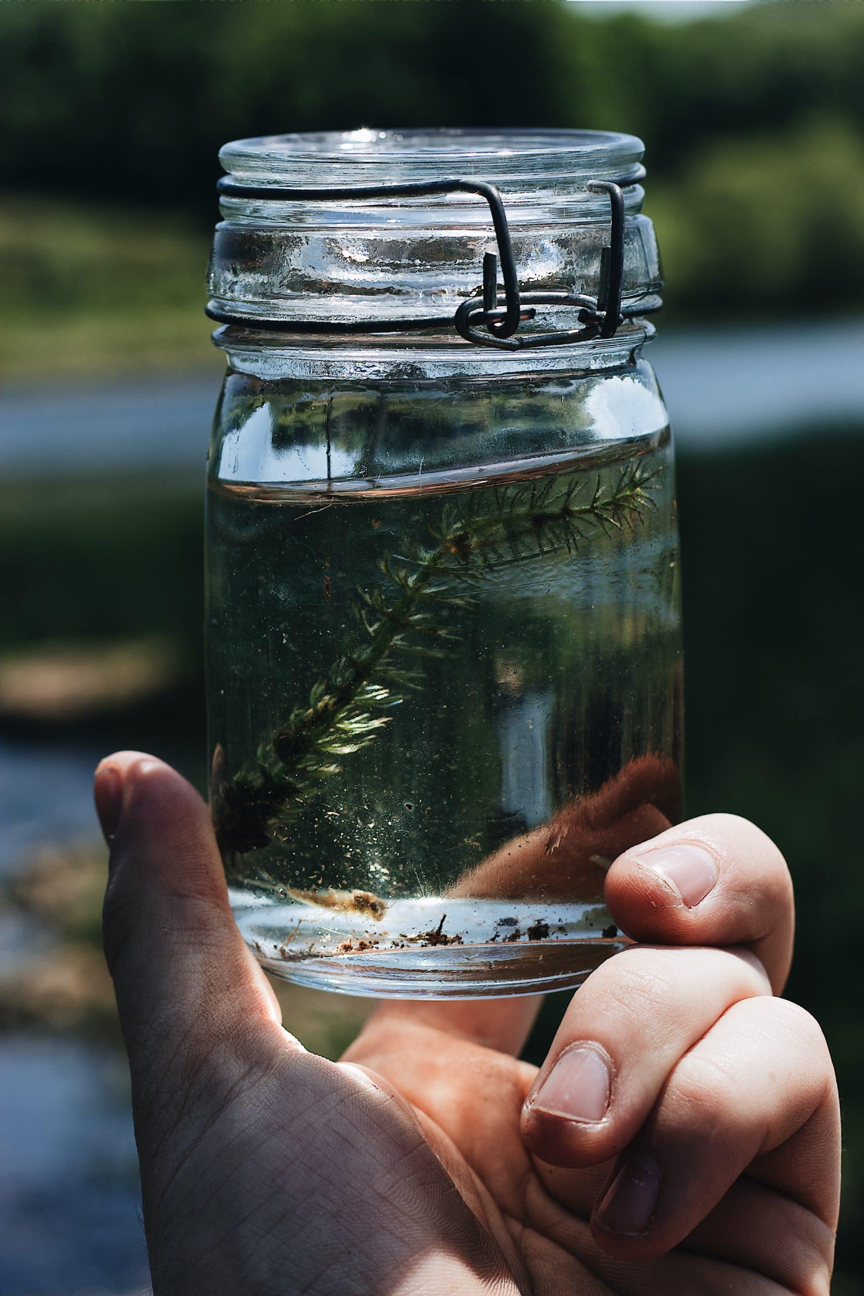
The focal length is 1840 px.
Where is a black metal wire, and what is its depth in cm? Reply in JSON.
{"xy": [490, 294], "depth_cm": 26.4}
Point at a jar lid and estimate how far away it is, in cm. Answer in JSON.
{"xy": [425, 231], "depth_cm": 27.5}
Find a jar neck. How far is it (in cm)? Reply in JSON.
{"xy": [418, 355], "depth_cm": 27.7}
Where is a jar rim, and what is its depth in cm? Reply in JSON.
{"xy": [429, 154], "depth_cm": 28.1}
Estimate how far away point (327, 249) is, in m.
0.280
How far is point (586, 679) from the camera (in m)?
0.287
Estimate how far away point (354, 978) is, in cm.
29.0
